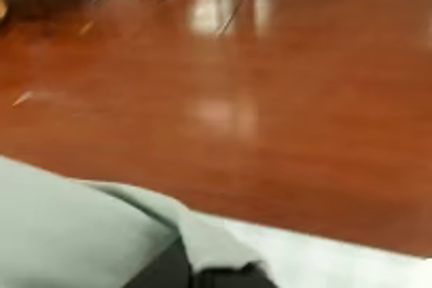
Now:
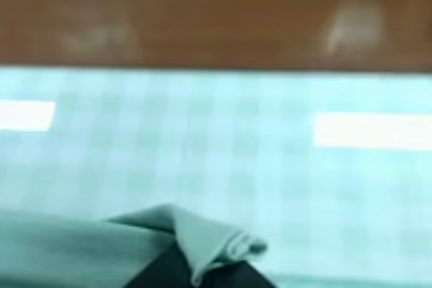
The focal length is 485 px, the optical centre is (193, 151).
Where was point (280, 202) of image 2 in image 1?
out of view
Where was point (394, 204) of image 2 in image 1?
out of view
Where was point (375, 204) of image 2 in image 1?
out of view
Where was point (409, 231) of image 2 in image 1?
out of view
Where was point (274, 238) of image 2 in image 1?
out of view
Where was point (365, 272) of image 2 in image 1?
out of view
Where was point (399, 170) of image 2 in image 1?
out of view
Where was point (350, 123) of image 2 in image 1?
out of view
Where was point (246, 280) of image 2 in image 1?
on the gripper
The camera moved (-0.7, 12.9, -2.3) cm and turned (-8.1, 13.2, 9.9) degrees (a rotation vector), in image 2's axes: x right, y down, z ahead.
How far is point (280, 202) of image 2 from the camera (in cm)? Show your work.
Same point in image 1: out of view, so can't triangulate
Depth by eye ~ 71.1 cm
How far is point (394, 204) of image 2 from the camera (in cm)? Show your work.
Same point in image 1: out of view, so can't triangulate
Depth by eye ~ 69.8 cm
